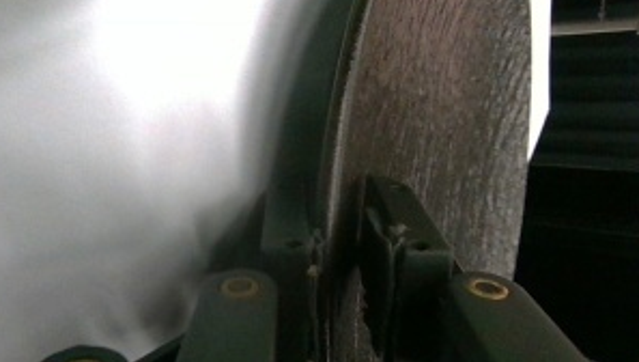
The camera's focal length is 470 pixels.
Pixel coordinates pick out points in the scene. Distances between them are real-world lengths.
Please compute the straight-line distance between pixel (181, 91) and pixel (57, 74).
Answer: 2.3cm
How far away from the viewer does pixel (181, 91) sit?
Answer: 8.1cm
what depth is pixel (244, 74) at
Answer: 9.6cm
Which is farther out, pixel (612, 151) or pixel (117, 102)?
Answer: pixel (612, 151)
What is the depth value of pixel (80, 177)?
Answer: 6.7cm
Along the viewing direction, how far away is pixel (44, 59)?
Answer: 6.0cm
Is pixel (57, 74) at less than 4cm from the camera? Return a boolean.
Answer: false
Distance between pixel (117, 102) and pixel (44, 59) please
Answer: 1.2cm
